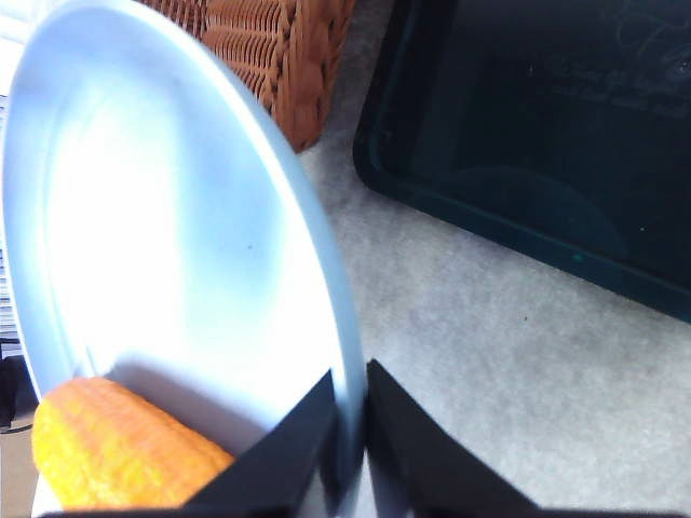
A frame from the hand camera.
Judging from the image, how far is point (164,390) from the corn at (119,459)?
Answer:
34 millimetres or so.
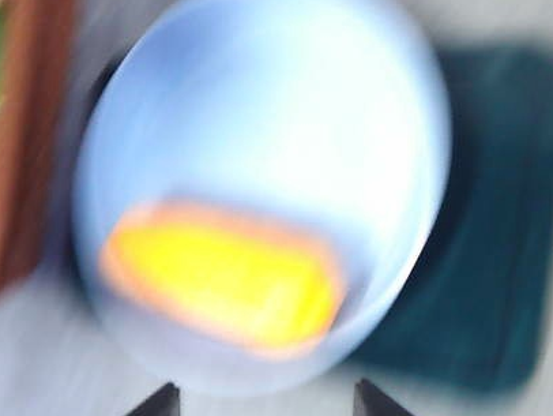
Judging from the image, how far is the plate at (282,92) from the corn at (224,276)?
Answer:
105 millimetres or so.
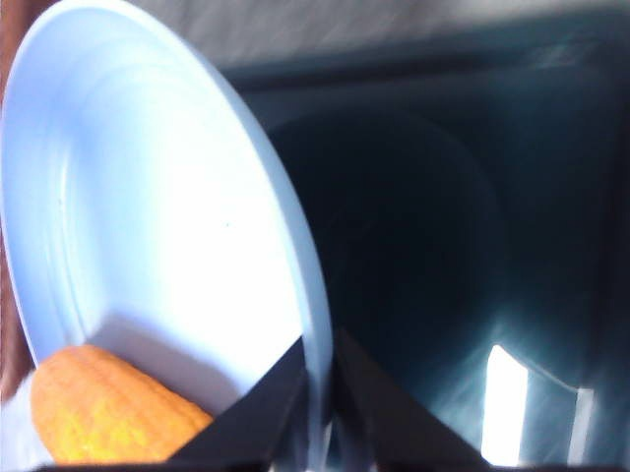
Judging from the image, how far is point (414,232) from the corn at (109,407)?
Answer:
121 millimetres or so.
